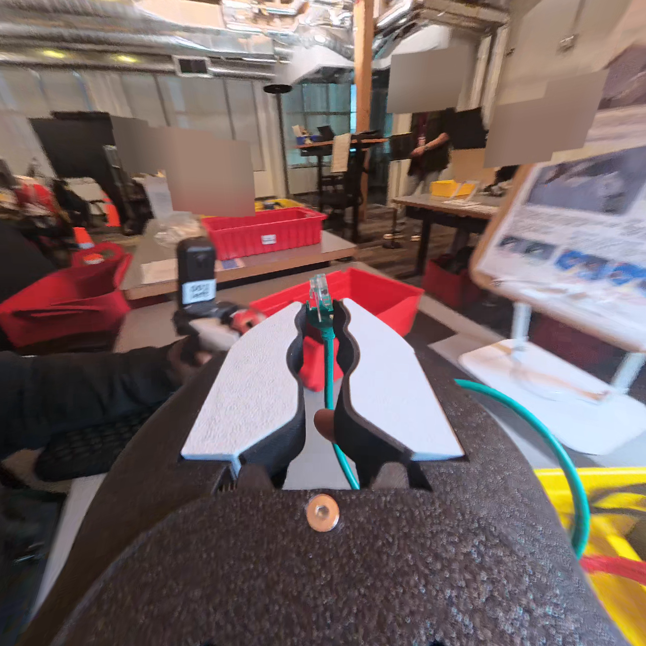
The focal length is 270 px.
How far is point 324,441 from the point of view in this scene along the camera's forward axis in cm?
38.6

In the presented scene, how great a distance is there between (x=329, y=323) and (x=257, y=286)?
0.766 meters

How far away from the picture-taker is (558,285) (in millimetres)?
368

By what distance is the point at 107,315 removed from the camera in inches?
28.88

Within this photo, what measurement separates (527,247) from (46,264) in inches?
58.30

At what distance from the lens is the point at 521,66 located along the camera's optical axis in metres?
3.701

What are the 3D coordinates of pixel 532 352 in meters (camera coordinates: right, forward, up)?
(0.403, 0.522, -0.057)

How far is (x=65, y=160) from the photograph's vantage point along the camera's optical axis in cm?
443.6

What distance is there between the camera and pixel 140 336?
25.24 inches

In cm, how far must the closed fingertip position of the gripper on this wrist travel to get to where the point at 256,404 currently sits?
7.8

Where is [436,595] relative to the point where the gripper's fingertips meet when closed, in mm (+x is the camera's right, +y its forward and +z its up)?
(17, -104, -49)

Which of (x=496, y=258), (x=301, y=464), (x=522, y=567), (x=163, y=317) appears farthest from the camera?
(x=163, y=317)

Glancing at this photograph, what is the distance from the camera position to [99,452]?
14.26 inches

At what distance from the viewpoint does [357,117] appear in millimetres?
4090

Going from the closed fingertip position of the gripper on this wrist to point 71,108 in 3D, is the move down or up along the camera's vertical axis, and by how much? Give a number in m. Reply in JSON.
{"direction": "up", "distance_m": 3.689}

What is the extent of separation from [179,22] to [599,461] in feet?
20.231

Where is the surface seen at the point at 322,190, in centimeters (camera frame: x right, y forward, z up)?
(-0.8, 404.8, 197.8)

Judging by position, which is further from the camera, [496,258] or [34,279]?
[34,279]

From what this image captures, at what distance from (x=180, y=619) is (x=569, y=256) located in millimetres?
497

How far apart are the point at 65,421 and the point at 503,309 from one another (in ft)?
7.906

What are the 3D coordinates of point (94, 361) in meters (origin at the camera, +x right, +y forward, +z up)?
(-0.318, 0.376, -0.053)

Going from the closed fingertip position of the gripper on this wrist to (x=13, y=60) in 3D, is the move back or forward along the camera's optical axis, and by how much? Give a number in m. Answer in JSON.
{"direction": "forward", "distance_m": 3.948}

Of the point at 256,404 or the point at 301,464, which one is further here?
the point at 301,464

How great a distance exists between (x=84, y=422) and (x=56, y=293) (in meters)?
0.856

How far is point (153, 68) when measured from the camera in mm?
4786

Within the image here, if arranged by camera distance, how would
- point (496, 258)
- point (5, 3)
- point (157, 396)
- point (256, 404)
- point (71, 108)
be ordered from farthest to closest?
1. point (71, 108)
2. point (5, 3)
3. point (496, 258)
4. point (157, 396)
5. point (256, 404)
